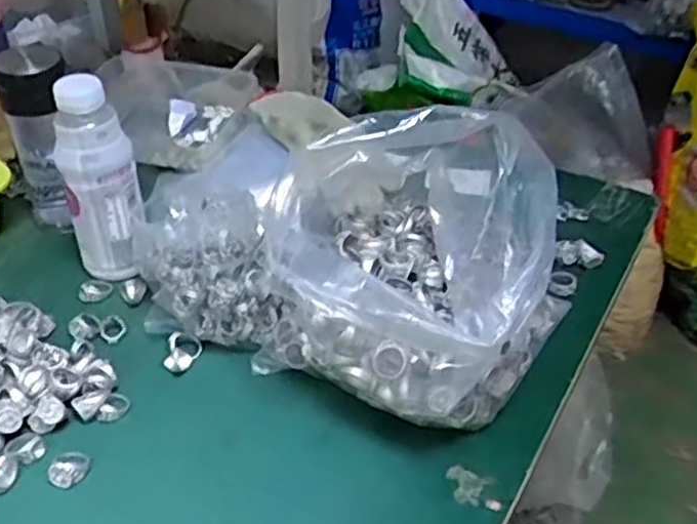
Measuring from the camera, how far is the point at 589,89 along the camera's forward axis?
5.622ft

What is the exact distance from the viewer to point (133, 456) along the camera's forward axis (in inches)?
23.12

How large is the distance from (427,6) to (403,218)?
4.433 ft

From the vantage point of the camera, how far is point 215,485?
58.5 cm

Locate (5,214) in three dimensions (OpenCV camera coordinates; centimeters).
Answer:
(-37.2, -5.1, 81.1)

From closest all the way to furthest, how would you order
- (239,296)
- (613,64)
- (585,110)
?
(239,296), (613,64), (585,110)

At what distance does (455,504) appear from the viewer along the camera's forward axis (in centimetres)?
55.4

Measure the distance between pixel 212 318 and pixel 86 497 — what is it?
17.7cm

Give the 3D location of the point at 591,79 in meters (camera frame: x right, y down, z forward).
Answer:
(0.523, -0.392, 1.614)

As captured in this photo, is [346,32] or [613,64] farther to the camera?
[346,32]

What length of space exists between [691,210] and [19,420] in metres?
1.492

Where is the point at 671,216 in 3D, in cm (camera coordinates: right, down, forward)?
(68.7, -9.6, 159.3)

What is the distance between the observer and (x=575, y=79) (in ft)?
5.447

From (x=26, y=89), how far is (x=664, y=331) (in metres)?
1.497

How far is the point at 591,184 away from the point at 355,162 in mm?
397

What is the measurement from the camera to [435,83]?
5.902 feet

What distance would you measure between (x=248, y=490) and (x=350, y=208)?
1.201 ft

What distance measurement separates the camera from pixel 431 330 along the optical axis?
19.91 inches

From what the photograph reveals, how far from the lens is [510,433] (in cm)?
60.1

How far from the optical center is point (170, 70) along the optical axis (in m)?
0.992

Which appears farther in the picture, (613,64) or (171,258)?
(613,64)

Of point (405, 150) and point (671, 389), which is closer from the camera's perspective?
point (405, 150)

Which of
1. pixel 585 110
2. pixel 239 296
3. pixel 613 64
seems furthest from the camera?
pixel 585 110
